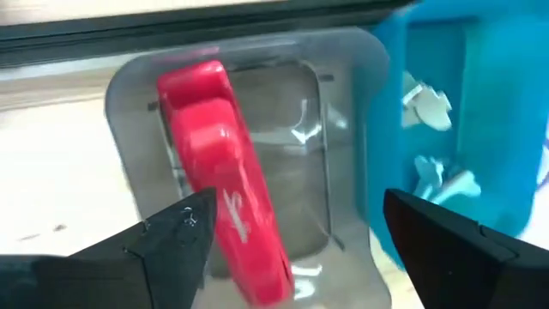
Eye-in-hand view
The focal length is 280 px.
> How far am I from the stapler at (228, 175), measured at the fingertips? Tell me briefly.
36 mm away.
